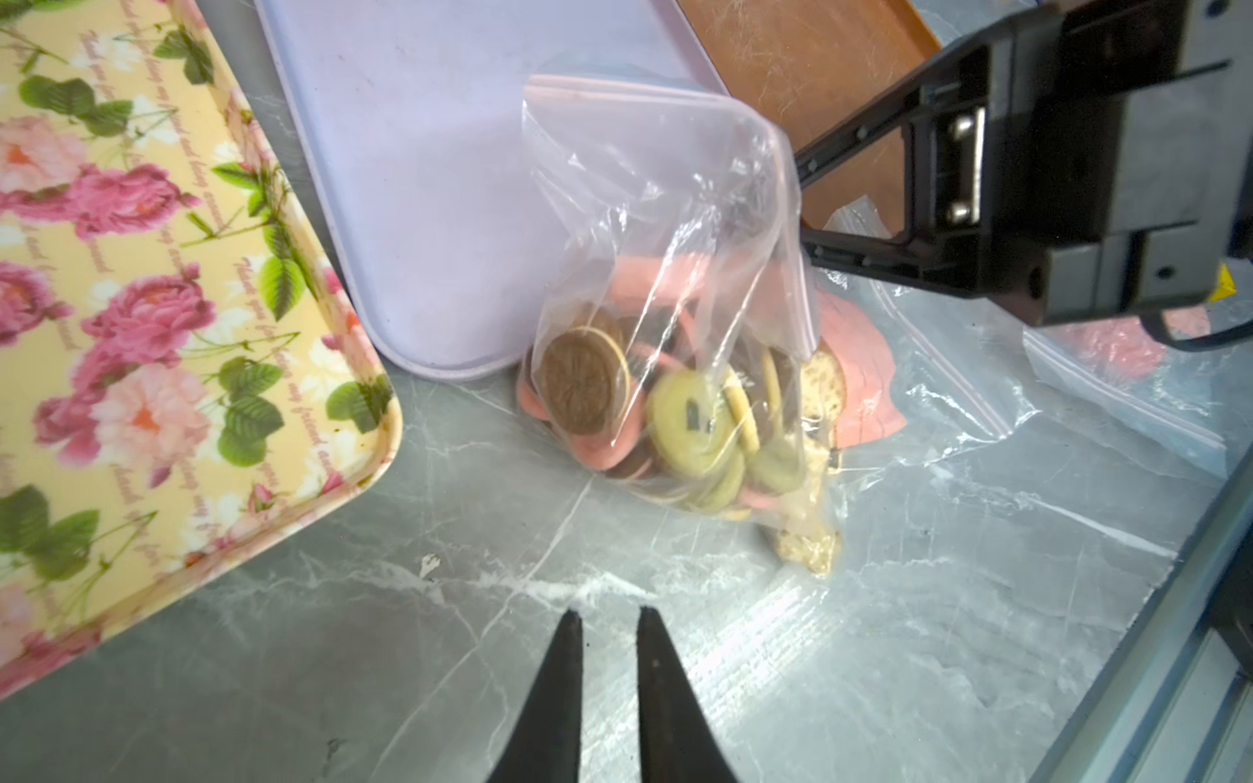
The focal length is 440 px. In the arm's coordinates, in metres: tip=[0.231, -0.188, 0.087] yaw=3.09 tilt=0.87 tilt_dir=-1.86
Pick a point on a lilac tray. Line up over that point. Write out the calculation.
Lilac tray: pixel (402, 77)
Spot straight below the gripper: (559, 605)
Error right in the picture ≈ -0.087 m
Error up in the picture ≈ 0.221 m
Picture right, in the arm's axes = (cos(yaw), sin(yaw)) = (cos(3.09), sin(3.09)) = (-0.999, 0.052)
Picture up, in the arm's axes = (-sin(yaw), cos(yaw)) = (-0.052, -0.999)
Move = error right × picture right + error up × picture up = -0.087 × (-0.999, 0.052) + 0.221 × (-0.052, -0.999) = (0.075, -0.225) m
Goal = tip + move = (0.231, -0.188) + (0.075, -0.225) = (0.306, -0.413) m
Length of the move = √(0.075² + (-0.225)²) = 0.237 m
Already lined up (within 0.02 m)? 0.237 ≥ 0.02, so no
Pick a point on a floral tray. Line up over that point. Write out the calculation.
Floral tray: pixel (202, 412)
Spot straight below the gripper: (559, 605)
Error right in the picture ≈ -0.124 m
Error up in the picture ≈ 0.059 m
Picture right, in the arm's axes = (cos(yaw), sin(yaw)) = (cos(3.09), sin(3.09)) = (-0.999, 0.052)
Picture up, in the arm's axes = (-sin(yaw), cos(yaw)) = (-0.052, -0.999)
Move = error right × picture right + error up × picture up = -0.124 × (-0.999, 0.052) + 0.059 × (-0.052, -0.999) = (0.121, -0.065) m
Goal = tip + move = (0.231, -0.188) + (0.121, -0.065) = (0.352, -0.253) m
Length of the move = √(0.121² + (-0.065)²) = 0.137 m
Already lined up (within 0.02 m)? 0.137 ≥ 0.02, so no
